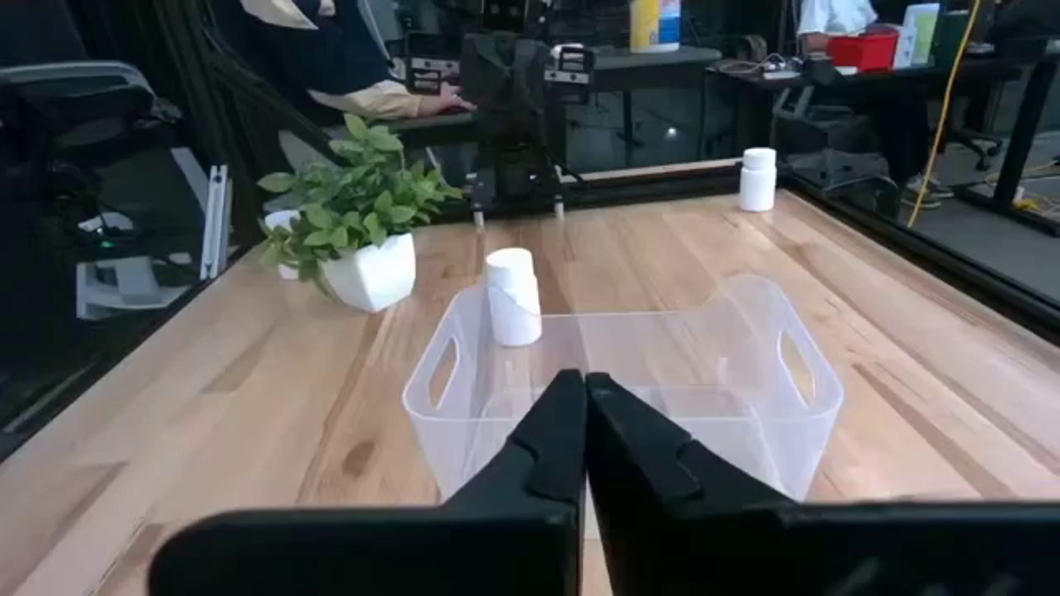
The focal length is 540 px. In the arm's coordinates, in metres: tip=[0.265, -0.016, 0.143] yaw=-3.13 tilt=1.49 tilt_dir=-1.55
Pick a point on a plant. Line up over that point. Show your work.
Plant: at (366, 197)
Where the gripper would land: below the picture
Offset right in the picture ≈ -0.162 m
Offset up in the picture ≈ 0.356 m
Picture right, in the arm's axes = (cos(yaw), sin(yaw)) = (cos(-3.13), sin(-3.13)) = (-1.000, -0.012)
Picture up, in the arm's axes = (-sin(yaw), cos(yaw)) = (0.012, -1.000)
Move = offset right × picture right + offset up × picture up = -0.162 × (-1.000, -0.012) + 0.356 × (0.012, -1.000) = (0.166, -0.354) m
New position = tip + move = (0.265, -0.016) + (0.166, -0.354) = (0.431, -0.370) m
Length of the move = √(0.166² + (-0.354)²) = 0.391 m
Lined up already (within 0.02 m)? 0.391 ≥ 0.02, so no
